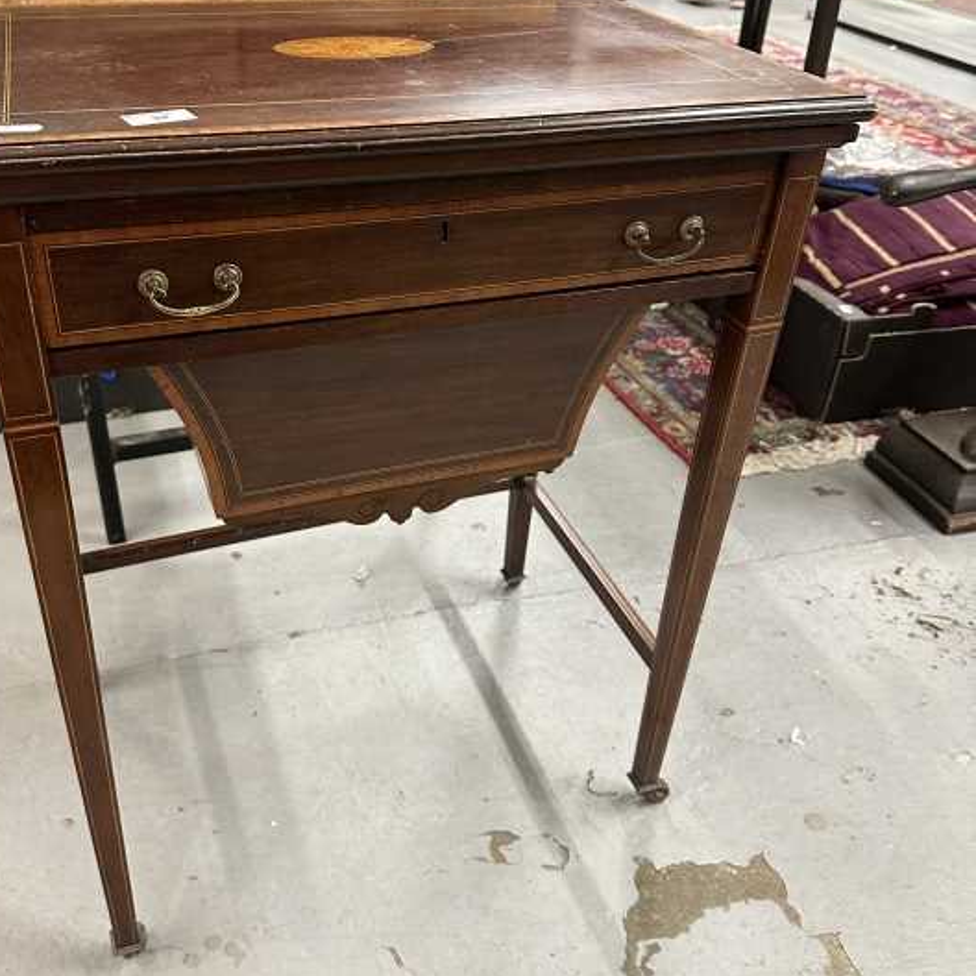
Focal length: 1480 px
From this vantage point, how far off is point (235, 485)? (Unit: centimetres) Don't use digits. one hundred nineteen centimetres
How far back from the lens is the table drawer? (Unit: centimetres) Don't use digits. ninety-eight centimetres
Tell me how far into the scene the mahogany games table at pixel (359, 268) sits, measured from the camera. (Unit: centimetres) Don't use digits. ninety-seven centimetres
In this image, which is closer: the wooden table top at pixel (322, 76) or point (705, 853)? the wooden table top at pixel (322, 76)
